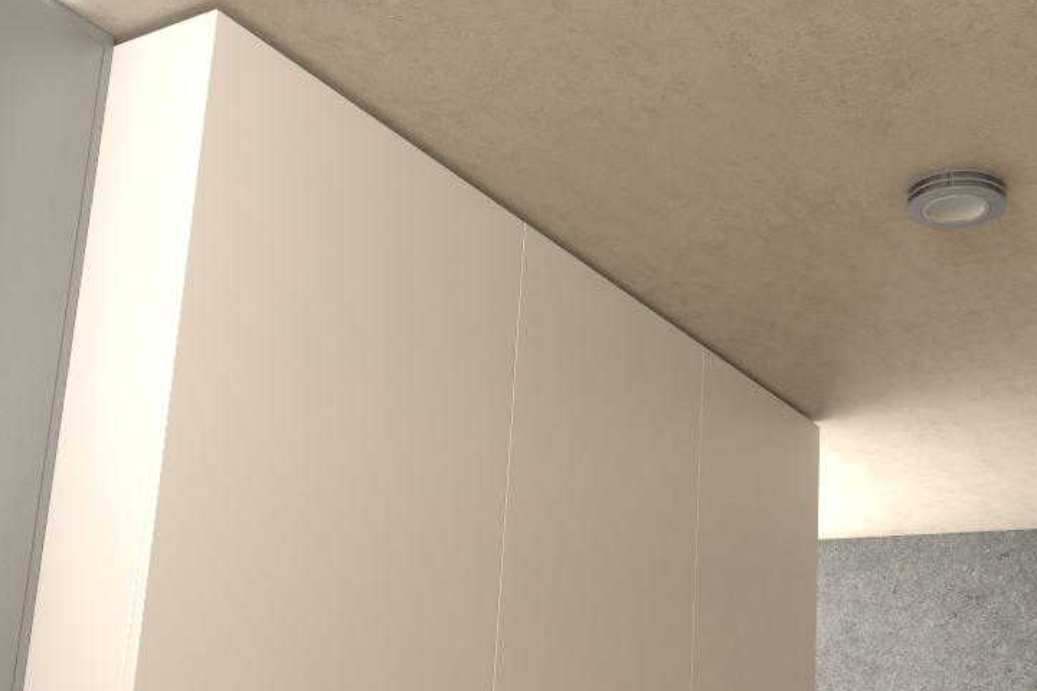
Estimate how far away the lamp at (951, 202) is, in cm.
231.9
